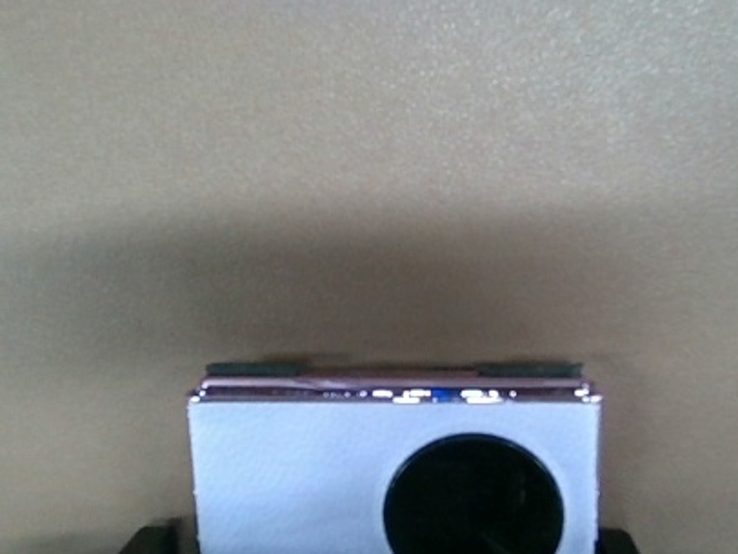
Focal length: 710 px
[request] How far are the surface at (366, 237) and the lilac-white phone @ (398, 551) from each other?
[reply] 58 mm
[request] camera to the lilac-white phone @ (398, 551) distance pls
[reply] 126 mm
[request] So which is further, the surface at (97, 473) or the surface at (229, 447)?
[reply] The surface at (97, 473)
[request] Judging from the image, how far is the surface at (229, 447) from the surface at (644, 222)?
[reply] 87 mm
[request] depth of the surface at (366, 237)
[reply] 136 mm
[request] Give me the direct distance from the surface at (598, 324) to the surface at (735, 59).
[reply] 54 mm
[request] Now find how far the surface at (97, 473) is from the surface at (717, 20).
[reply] 150 mm
